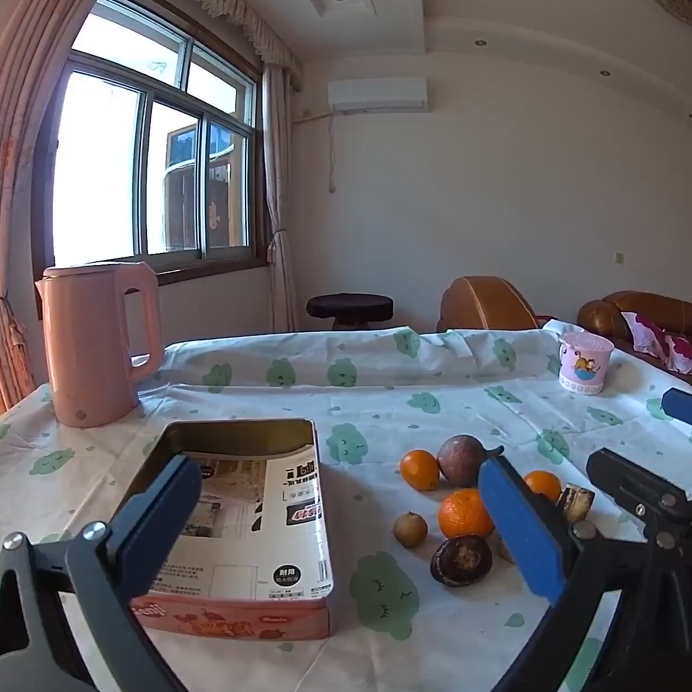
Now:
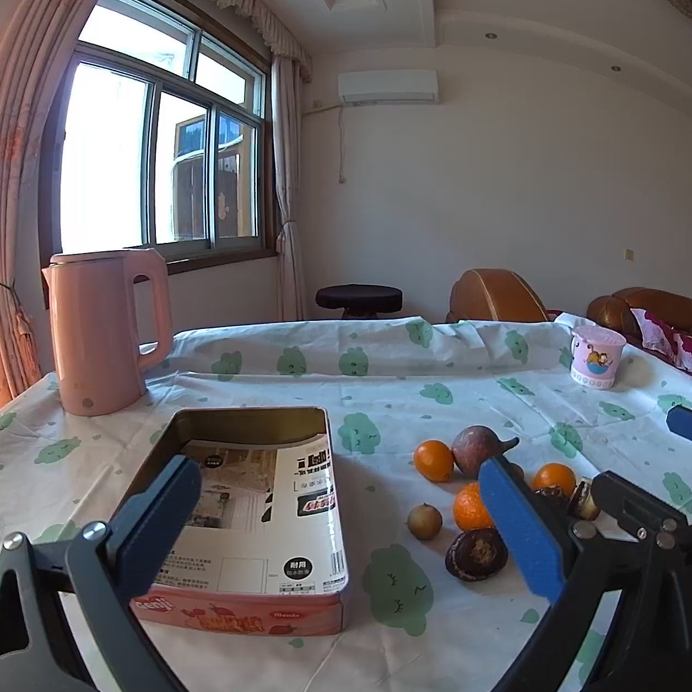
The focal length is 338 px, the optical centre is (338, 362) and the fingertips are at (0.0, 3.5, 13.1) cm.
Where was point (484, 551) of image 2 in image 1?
[468, 557]
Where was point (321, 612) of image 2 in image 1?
[308, 617]
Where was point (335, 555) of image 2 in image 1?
[322, 562]
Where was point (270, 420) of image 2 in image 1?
[259, 432]
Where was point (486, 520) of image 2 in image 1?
[470, 527]
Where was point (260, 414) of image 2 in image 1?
[250, 426]
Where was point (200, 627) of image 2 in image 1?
[192, 632]
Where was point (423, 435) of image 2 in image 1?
[409, 444]
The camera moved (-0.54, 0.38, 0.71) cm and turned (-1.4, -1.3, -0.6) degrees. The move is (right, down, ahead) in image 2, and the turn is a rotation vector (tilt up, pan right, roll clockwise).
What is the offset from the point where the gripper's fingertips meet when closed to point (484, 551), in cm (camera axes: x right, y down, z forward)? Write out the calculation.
In image 1: (468, 557)
Lens distortion: too large to triangulate
Estimated depth ≈ 17.4 cm
Right of the camera ≈ 9.2 cm
Down from the camera ≈ 11.9 cm
Offset = (right, down, depth) − fingertips = (9.2, 11.9, 17.4) − (0.0, 3.5, 13.1) = (9.2, 8.4, 4.3) cm
Between the fingers? no
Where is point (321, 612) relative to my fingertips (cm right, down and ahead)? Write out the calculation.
In image 1: (308, 617)
Lens distortion: too large to triangulate
Estimated depth ≈ 13.4 cm
Right of the camera ≈ -0.9 cm
Down from the camera ≈ 12.5 cm
Offset = (right, down, depth) − fingertips = (-0.9, 12.5, 13.4) − (0.0, 3.5, 13.1) = (-0.9, 9.0, 0.3) cm
Between the fingers? no
